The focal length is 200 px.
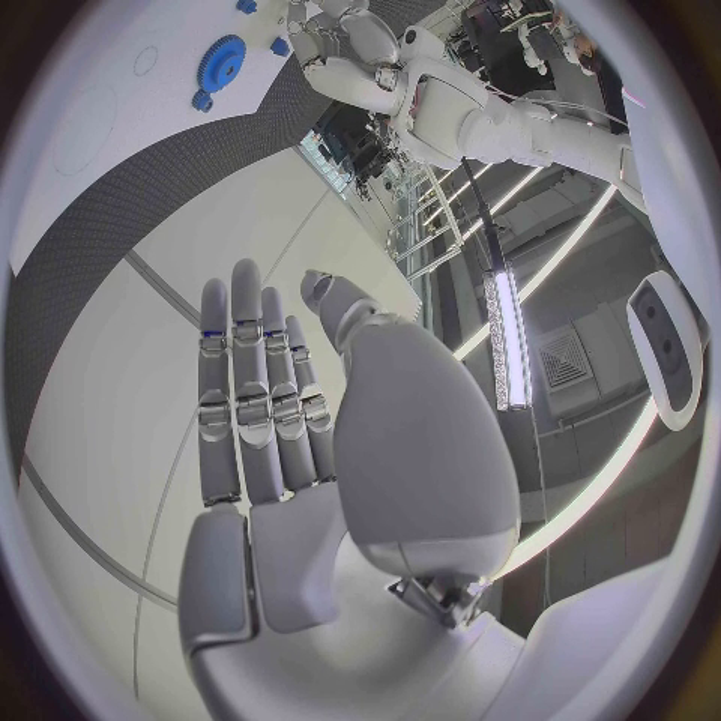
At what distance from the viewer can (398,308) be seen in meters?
1.563

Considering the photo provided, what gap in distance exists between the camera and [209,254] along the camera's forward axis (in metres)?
0.869

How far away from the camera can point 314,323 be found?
1.252 m

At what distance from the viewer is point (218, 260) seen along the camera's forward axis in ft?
2.972

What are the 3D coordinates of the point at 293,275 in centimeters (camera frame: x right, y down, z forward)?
(-36.8, -41.4, 117.4)

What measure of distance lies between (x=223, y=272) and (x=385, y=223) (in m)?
2.991

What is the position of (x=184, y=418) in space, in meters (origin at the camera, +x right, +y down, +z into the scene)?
(-0.884, 0.243, 0.827)

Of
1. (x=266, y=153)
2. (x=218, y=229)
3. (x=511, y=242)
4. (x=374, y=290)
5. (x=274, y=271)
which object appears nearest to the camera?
(x=266, y=153)

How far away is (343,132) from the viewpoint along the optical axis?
4.192ft

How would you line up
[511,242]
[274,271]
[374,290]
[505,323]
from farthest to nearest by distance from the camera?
[511,242], [374,290], [274,271], [505,323]

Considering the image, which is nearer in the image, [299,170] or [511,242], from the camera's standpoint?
[299,170]

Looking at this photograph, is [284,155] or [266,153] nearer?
[266,153]

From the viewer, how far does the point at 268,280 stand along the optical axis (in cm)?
109.4

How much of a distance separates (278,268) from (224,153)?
89.8cm

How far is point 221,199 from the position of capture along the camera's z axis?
2.759 feet

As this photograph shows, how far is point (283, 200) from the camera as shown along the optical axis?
1031 mm

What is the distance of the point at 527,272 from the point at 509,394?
282.4cm

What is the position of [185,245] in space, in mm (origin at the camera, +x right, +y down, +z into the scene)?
(-869, -473, 774)

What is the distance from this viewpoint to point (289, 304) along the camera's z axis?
1185mm

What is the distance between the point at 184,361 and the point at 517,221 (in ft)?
14.301

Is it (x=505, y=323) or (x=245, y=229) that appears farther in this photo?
(x=245, y=229)

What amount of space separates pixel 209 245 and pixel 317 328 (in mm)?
752

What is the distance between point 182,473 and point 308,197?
4.832 ft
